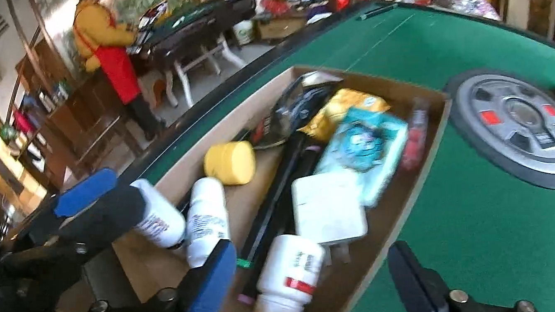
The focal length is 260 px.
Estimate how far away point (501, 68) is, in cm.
30.2
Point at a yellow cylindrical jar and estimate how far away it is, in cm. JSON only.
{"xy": [230, 163], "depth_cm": 21.0}
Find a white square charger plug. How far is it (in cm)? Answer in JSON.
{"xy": [328, 209], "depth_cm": 16.9}
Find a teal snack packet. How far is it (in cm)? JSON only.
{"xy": [363, 151], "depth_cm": 19.8}
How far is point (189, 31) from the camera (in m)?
1.26
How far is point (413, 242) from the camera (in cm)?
17.6
